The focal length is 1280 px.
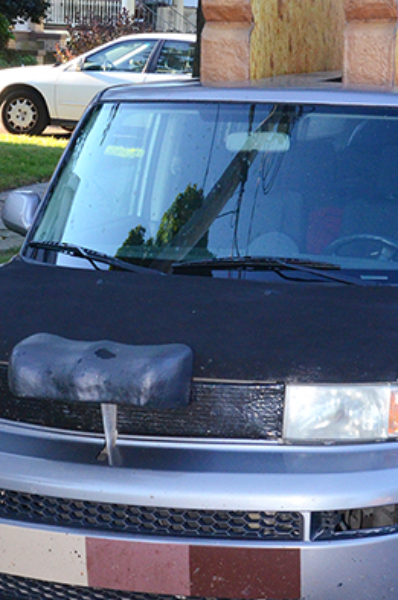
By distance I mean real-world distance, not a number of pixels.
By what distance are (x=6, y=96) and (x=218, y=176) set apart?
15.1m

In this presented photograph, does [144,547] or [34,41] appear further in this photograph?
[34,41]

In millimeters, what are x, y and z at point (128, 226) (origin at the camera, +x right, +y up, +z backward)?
(-249, 260, -4558)

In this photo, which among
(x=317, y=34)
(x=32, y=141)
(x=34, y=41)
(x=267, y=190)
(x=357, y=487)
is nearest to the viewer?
(x=357, y=487)

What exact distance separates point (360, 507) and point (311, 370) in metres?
0.38

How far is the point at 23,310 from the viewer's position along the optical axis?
388 centimetres

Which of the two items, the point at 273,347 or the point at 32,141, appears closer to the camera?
the point at 273,347

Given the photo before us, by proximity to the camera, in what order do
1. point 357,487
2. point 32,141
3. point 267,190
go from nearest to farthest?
1. point 357,487
2. point 267,190
3. point 32,141

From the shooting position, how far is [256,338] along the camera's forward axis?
11.8ft

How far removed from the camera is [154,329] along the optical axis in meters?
3.68

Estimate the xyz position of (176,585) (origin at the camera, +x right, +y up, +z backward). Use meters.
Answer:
(-0.06, -0.75, -3.41)

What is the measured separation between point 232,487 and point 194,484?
102 millimetres

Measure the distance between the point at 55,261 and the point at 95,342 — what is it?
0.99 m

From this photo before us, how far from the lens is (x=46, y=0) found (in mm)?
28766

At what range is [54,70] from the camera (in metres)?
18.9

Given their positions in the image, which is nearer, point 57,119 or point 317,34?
point 317,34

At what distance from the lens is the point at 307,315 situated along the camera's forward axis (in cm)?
377

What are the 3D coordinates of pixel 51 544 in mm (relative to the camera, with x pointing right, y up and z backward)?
(-397, -654, -3487)

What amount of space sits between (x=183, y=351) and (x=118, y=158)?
1.51m

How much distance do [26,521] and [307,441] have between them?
31.4 inches

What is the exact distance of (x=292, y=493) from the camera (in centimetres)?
332

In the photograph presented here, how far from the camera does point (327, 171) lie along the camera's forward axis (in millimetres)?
4465

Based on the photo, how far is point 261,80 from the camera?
5.15 m
